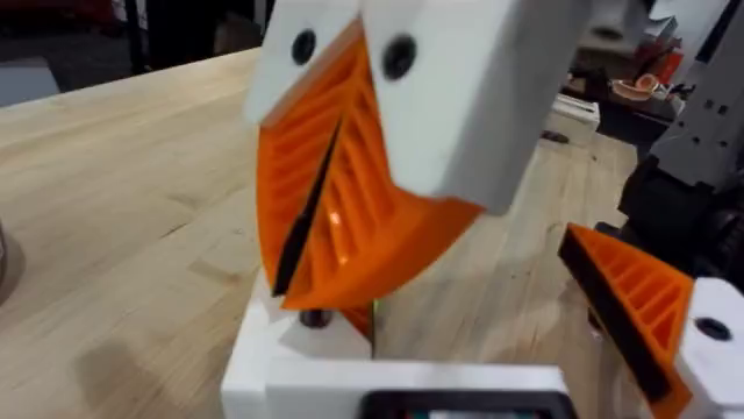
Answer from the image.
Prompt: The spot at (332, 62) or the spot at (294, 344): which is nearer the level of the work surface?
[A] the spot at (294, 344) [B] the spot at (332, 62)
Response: A

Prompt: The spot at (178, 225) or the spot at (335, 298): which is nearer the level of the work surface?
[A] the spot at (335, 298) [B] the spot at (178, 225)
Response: B

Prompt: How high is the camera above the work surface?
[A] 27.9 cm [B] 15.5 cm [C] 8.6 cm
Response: A

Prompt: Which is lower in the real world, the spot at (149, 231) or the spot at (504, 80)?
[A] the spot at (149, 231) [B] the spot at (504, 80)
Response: A

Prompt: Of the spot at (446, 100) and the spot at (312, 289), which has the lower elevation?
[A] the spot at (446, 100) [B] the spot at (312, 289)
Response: B

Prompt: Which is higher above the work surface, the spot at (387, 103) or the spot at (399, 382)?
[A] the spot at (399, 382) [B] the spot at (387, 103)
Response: B

